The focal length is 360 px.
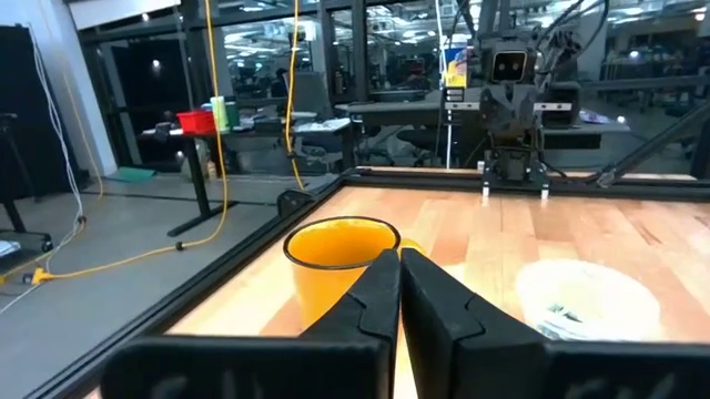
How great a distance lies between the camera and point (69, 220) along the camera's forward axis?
331.1 centimetres

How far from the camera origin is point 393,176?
0.85 metres

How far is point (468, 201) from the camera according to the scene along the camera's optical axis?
70.3 centimetres

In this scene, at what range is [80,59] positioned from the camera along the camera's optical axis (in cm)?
415.4

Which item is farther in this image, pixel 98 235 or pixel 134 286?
pixel 98 235

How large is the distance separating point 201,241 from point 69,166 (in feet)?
7.72

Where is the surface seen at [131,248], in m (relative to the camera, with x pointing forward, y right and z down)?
(2.688, -1.712, 0.346)

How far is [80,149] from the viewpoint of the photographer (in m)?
4.21

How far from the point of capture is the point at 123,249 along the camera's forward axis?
105.32 inches

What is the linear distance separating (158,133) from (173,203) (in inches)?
51.36

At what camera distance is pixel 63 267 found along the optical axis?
2460 millimetres

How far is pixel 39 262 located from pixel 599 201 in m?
3.36

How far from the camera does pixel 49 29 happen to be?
151.09 inches

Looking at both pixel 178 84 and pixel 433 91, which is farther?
pixel 178 84

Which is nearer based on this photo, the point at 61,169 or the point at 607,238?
the point at 607,238

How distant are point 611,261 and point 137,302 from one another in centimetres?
226.1

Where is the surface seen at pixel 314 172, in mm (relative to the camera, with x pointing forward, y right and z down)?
(3276, -396, -281)
